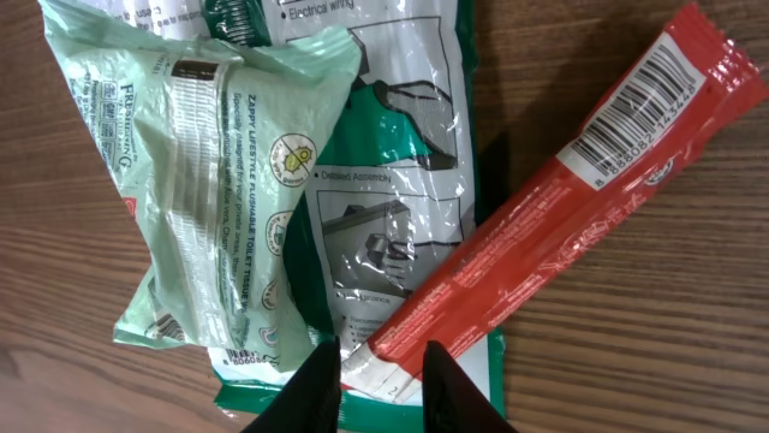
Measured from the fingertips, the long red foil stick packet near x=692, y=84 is 0.09 metres away.
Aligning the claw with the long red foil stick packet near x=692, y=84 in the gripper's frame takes 0.07 metres to the right and 0.06 metres up.
